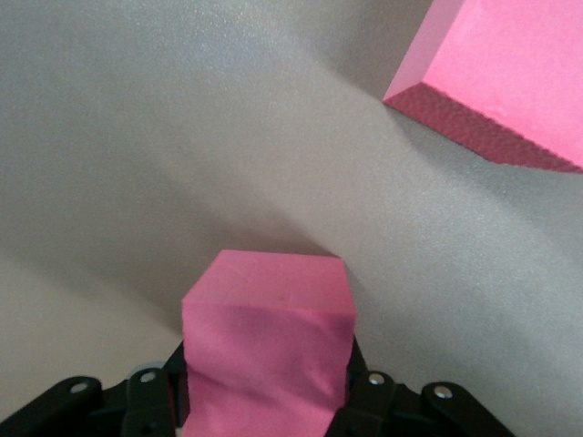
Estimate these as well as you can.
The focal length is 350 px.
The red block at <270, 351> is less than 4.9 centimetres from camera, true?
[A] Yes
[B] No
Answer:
[B] No
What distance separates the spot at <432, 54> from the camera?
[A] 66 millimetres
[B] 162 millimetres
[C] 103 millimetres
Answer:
[C] 103 millimetres
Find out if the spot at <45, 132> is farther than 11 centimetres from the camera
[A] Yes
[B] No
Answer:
[A] Yes
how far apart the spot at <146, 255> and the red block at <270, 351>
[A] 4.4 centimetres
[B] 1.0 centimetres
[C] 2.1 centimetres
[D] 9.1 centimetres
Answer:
[D] 9.1 centimetres
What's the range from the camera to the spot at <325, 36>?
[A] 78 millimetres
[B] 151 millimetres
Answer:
[B] 151 millimetres
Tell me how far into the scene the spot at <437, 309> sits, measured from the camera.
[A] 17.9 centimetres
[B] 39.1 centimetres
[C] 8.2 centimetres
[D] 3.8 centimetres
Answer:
[A] 17.9 centimetres
